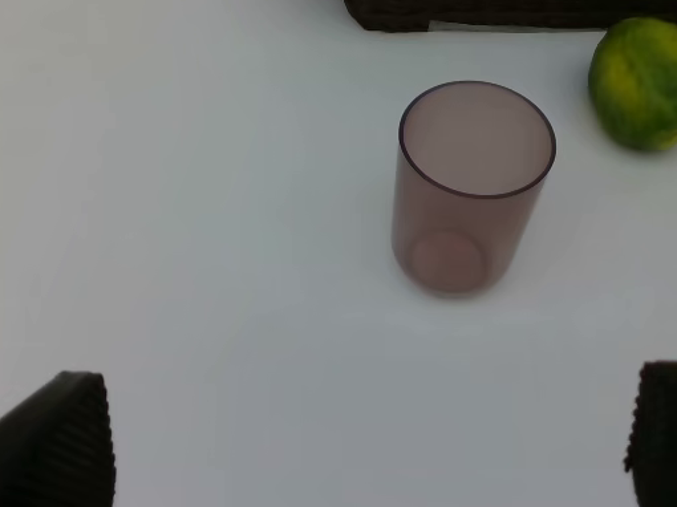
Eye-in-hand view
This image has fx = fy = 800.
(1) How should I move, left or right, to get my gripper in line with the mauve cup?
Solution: Right
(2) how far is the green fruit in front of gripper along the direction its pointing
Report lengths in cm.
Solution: 31.8 cm
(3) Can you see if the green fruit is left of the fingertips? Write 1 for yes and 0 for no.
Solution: 0
